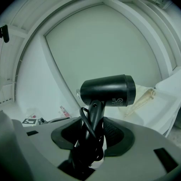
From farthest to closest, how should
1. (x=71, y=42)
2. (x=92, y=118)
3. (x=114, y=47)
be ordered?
(x=71, y=42)
(x=114, y=47)
(x=92, y=118)

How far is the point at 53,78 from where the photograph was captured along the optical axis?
605mm

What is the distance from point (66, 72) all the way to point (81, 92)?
0.759 metres

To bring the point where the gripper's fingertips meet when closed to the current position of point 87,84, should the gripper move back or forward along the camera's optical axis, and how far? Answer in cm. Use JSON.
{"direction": "forward", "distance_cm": 2.1}

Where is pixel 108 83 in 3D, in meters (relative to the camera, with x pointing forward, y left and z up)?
(0.114, -0.039, 0.014)

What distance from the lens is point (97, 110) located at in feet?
0.347

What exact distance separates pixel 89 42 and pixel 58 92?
2.633 ft

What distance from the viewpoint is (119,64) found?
60.3cm

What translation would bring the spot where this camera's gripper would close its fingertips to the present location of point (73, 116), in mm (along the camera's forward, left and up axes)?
(514, 204, -274)

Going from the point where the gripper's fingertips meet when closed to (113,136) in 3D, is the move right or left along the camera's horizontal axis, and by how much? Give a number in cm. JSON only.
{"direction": "right", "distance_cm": 4.1}

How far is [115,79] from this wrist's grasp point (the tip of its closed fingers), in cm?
9.6

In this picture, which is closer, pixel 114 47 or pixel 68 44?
pixel 114 47

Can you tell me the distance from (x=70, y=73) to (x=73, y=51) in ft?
1.070

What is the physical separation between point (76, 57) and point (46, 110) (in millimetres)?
937

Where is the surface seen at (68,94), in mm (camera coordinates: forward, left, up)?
(753, 319, -65)

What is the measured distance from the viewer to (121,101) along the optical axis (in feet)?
0.355

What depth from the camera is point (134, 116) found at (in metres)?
0.229

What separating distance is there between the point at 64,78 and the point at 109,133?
2.818 ft

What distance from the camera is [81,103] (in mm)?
805

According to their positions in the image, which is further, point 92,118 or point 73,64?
point 73,64

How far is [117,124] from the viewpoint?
7.0 centimetres

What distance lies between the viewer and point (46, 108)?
704 mm

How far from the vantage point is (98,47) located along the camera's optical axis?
1.964 ft

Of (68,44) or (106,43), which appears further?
(68,44)

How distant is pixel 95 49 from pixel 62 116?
0.995 m

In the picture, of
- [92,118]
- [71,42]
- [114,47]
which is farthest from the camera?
[71,42]

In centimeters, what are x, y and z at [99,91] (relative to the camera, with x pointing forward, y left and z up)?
(11.8, -2.0, -0.1)
